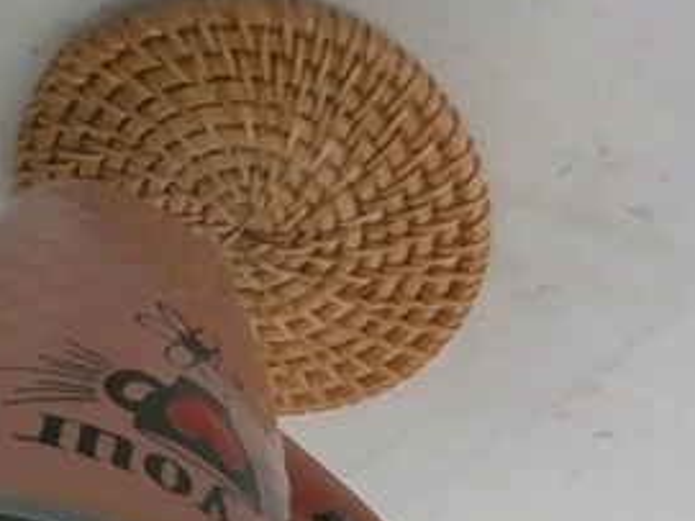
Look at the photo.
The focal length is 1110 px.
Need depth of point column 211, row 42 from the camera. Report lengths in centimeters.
21.7 centimeters
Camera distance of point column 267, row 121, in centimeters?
22.5 centimeters
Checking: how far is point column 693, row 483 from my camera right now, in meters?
0.264 meters
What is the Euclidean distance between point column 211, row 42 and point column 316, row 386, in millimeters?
83 millimeters
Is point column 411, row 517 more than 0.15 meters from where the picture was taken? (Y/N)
Y
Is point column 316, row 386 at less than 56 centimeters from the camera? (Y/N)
Y
